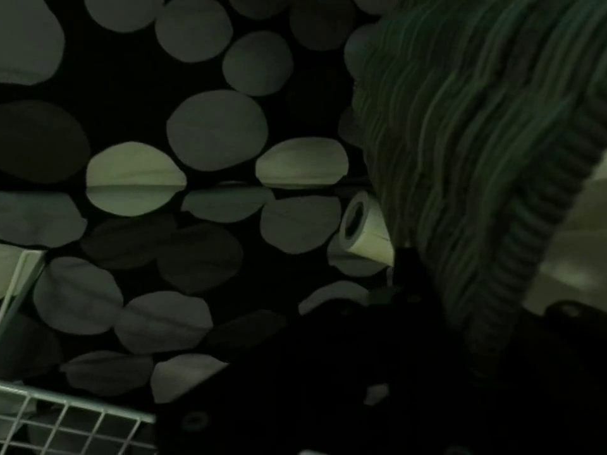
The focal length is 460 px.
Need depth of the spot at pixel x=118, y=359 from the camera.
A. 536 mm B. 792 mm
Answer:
A
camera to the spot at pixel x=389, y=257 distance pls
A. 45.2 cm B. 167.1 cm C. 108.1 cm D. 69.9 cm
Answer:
A
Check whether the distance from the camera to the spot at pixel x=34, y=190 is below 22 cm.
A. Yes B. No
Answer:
B
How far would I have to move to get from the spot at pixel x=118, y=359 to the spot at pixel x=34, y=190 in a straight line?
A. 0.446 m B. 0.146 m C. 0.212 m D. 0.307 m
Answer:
C
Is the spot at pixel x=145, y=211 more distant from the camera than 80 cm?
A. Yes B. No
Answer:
B
